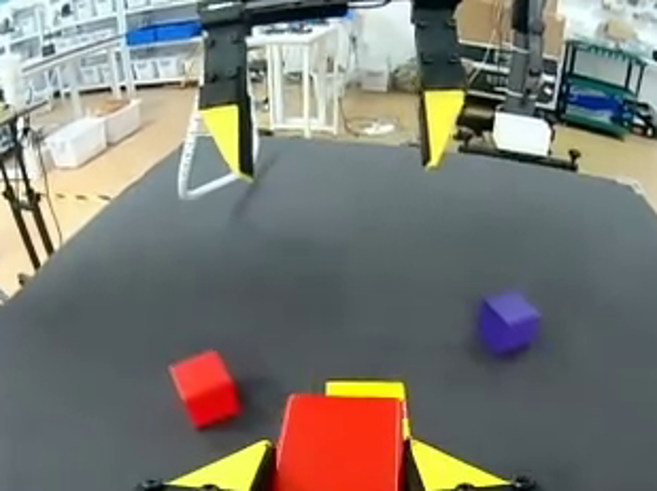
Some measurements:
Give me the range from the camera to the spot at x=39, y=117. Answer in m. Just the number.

3.76

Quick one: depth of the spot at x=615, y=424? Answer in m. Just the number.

0.23

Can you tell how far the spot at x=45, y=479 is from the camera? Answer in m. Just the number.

0.21

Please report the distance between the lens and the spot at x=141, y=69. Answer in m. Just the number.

4.33

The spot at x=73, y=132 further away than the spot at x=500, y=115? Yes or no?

yes

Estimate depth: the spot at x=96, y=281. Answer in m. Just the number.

0.37

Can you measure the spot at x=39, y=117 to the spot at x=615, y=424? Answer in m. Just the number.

4.94

